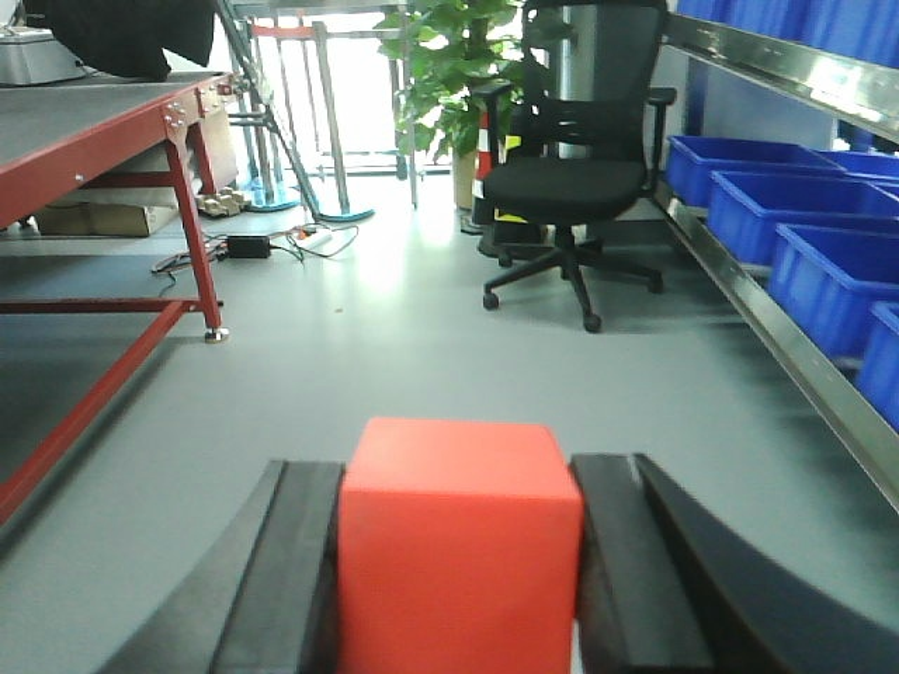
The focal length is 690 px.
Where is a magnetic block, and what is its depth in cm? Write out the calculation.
Position in the image: (460, 513)
Opposite edges: (339, 546), (578, 546)
Apparent span = 578 - 339 = 239 px
Actual span ≈ 3.1 cm
Depth = focal length × actual span / apparent span = 690 × 3.1 / 239 = 8.9 cm
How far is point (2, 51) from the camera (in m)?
2.183
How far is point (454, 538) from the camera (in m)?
0.088
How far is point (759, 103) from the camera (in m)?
2.584
